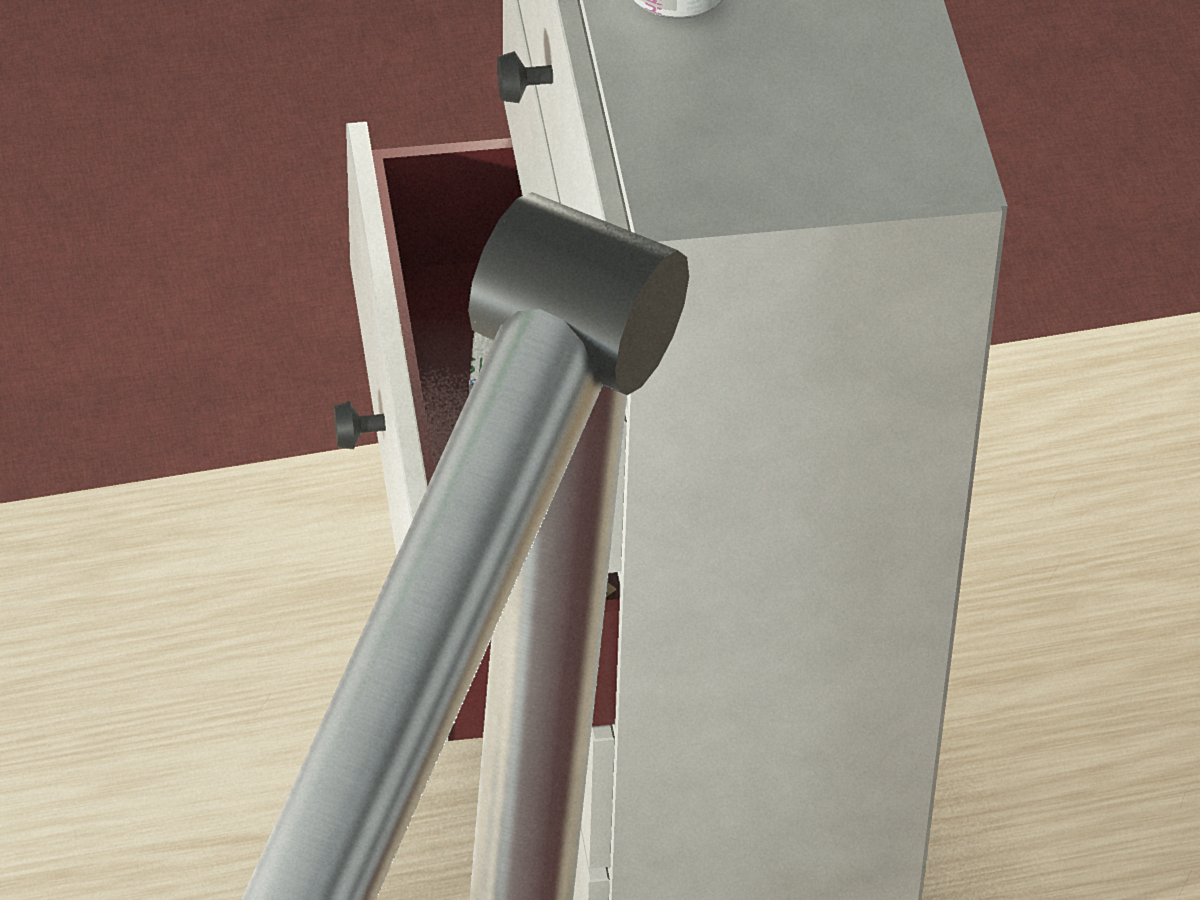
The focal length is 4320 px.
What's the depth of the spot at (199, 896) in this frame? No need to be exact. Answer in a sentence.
Relative to the camera, the spot at (199, 896) sits at a depth of 9 feet.
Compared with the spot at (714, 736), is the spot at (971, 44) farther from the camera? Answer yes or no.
yes
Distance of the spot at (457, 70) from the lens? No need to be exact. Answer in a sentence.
The spot at (457, 70) has a depth from the camera of 14 feet.
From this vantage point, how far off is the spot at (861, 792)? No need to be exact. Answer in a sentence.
By my estimate, the spot at (861, 792) is 8 feet from the camera.
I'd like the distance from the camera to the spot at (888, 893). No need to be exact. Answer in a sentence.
Looking through the camera, the spot at (888, 893) is about 8 feet away.
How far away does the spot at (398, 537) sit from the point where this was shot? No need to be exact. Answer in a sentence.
The camera is separated from the spot at (398, 537) by 8 feet.
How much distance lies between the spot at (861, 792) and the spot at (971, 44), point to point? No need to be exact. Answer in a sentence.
The direct distance between the spot at (861, 792) and the spot at (971, 44) works out to 7 feet.
